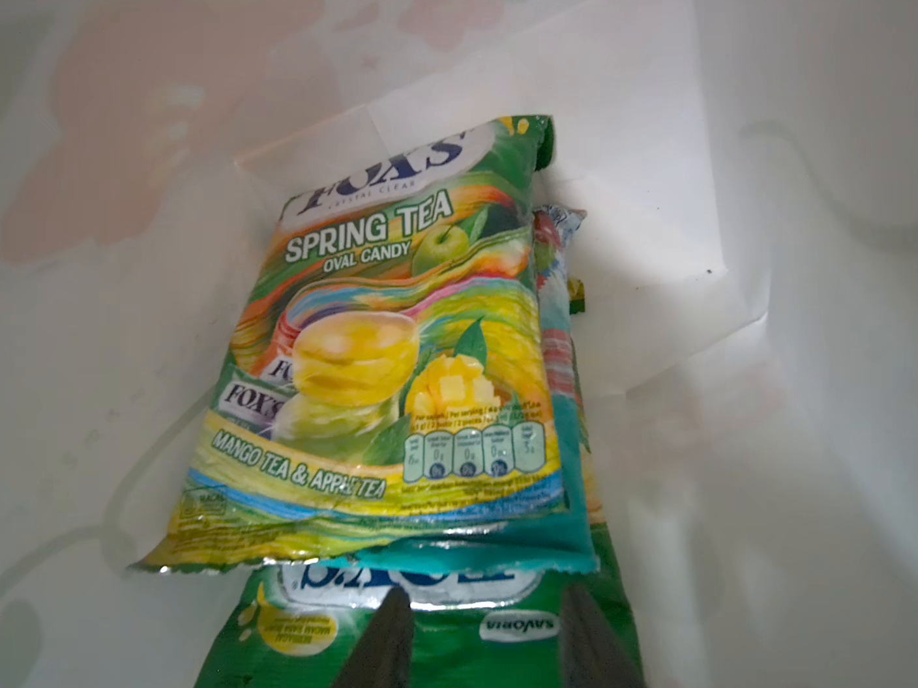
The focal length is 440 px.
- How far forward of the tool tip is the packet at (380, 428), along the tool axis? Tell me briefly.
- Still 54 mm.
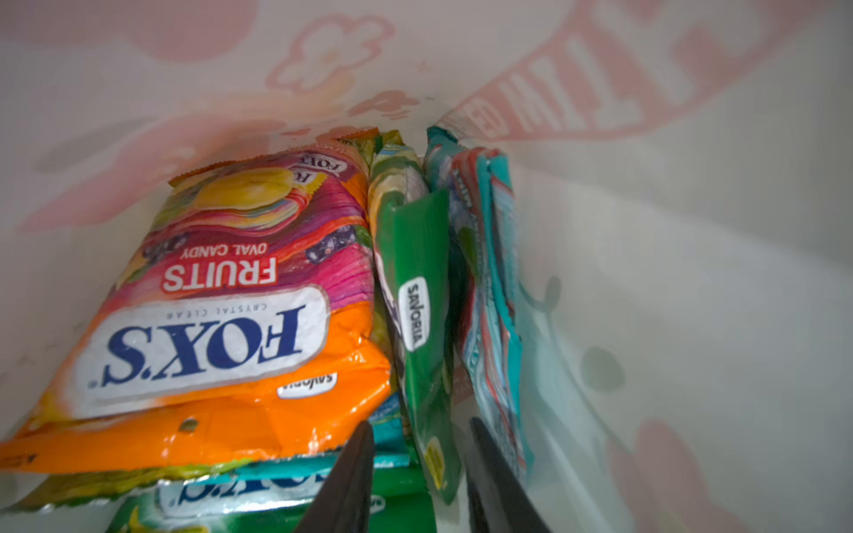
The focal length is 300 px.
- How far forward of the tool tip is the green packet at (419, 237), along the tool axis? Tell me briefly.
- Still 28 mm.
